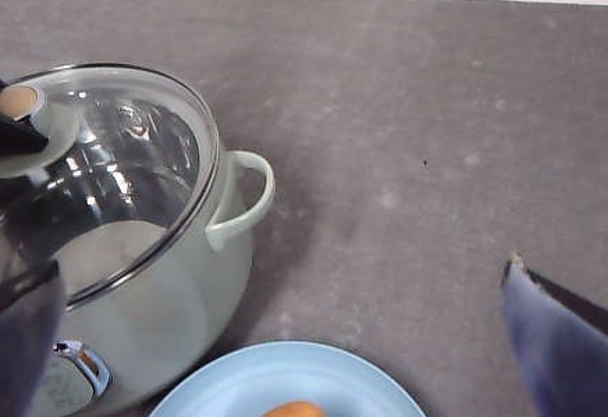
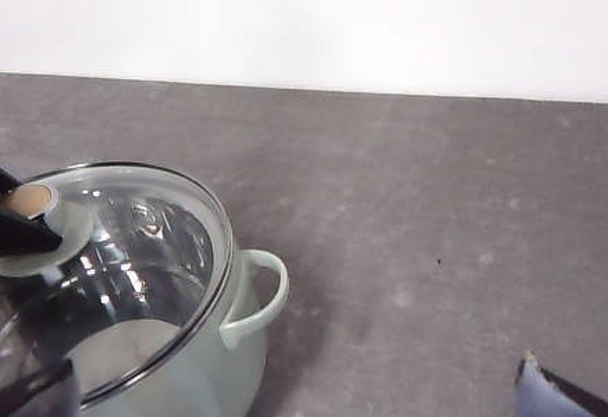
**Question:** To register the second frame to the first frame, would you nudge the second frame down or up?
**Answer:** up

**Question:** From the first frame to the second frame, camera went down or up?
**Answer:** up

